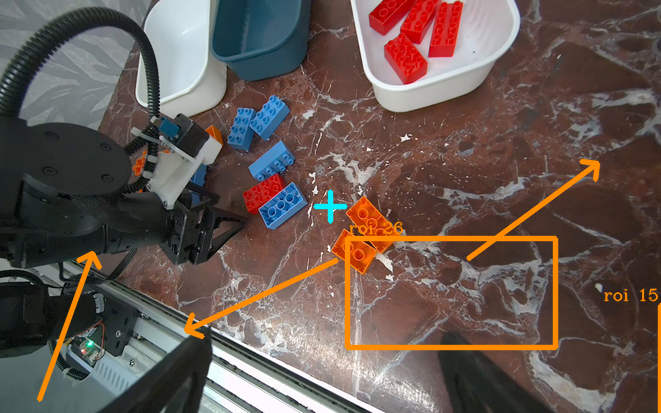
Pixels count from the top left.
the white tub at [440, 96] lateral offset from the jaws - 15 centimeters right
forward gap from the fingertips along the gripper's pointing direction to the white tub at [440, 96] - 25 centimeters
